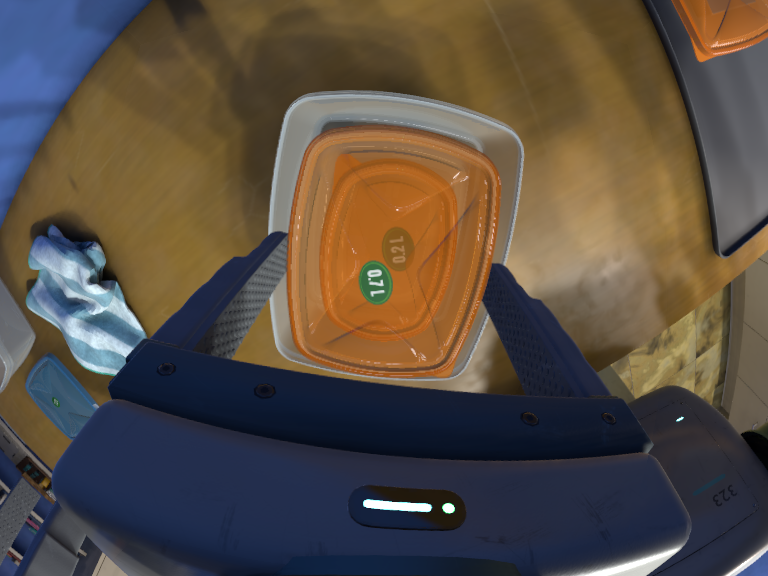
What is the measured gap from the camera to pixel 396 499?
1.99 inches

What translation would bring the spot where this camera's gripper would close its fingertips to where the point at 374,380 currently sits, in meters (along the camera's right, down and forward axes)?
(-0.012, 0.106, 0.147)

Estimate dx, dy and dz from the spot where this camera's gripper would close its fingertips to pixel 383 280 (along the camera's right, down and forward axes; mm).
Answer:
(-3, 9, -1)

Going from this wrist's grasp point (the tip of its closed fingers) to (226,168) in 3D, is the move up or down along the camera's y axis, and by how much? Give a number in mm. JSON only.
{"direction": "up", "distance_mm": 85}

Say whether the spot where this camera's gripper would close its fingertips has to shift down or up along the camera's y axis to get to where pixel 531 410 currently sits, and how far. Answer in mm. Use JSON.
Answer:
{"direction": "down", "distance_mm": 41}

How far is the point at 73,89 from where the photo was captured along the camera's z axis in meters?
0.222

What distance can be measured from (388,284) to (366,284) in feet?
0.042

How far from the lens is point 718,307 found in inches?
45.97

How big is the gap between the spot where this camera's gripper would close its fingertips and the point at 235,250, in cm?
16.1

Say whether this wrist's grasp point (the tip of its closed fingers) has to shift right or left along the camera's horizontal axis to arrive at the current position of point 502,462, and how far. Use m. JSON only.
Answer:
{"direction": "right", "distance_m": 0.021}

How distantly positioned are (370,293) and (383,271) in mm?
16

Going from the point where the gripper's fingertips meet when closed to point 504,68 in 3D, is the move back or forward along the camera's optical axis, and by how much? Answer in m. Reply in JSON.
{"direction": "forward", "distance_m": 0.022}

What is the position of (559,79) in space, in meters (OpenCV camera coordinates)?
(0.140, -0.167, 0.231)

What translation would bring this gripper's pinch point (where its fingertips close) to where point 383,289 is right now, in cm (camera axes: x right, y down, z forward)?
(-0.3, 1.4, 0.1)

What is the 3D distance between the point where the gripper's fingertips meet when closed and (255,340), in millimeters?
193

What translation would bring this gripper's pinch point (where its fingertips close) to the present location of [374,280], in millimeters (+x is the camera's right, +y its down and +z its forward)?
(-8, 9, -1)

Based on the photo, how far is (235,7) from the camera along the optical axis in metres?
0.207

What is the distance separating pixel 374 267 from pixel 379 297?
1.9cm

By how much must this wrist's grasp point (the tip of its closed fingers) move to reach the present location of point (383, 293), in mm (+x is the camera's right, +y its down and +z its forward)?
(-3, 16, 2)

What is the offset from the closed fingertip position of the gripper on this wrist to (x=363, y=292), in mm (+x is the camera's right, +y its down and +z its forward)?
(-14, 15, 2)
